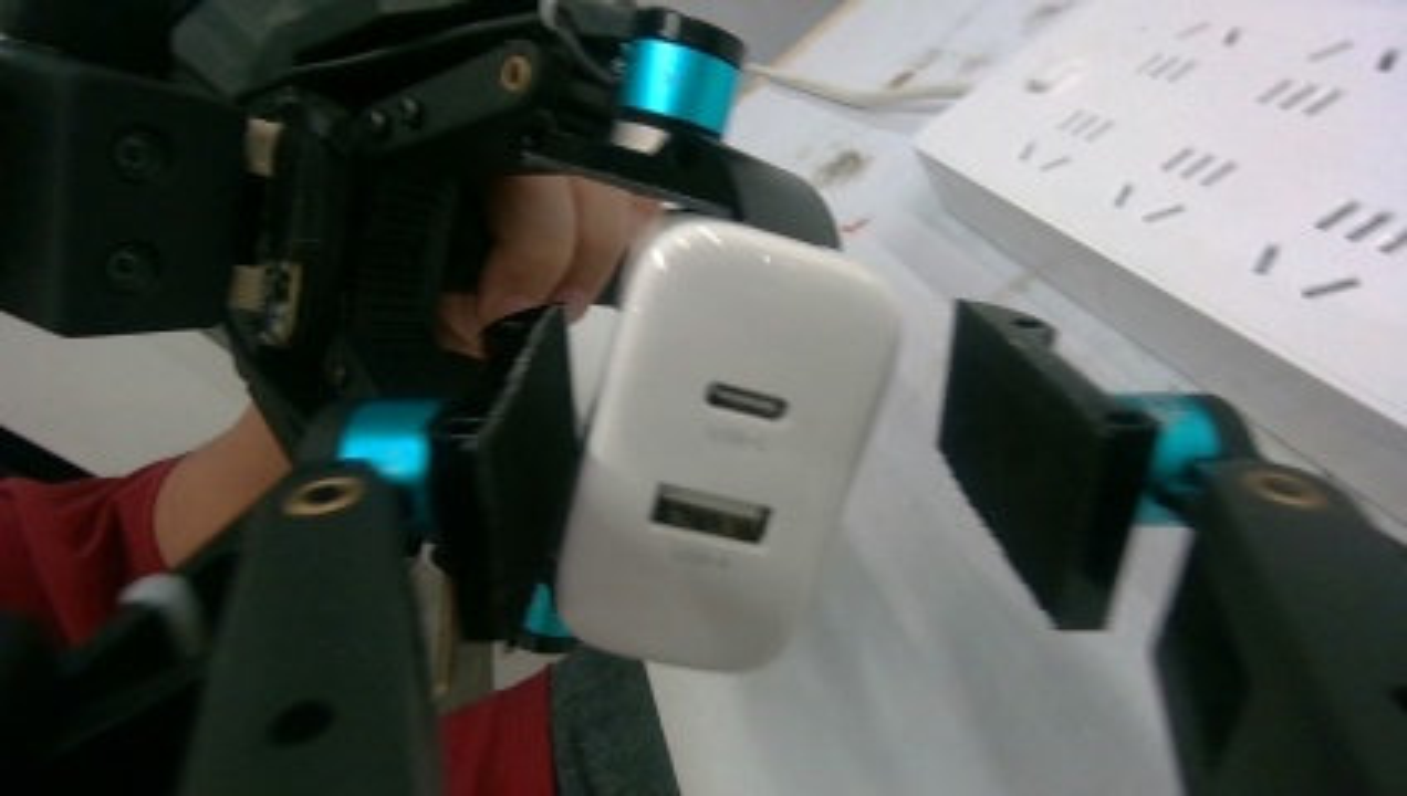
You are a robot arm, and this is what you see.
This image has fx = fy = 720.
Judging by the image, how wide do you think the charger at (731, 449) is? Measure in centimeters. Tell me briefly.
2.7 centimetres wide.
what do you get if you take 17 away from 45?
45 minus 17 is 28.
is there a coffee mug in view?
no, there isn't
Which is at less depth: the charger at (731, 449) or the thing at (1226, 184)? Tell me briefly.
Going with the charger.
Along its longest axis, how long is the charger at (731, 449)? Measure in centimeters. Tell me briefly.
It's about 4.6 centimetres long.
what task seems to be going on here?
it looks like a charger is being handled with grippers, maybe passed from one to the other.
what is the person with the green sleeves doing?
the sleeves are red, not green, and the person has a hand on a black gripper device.
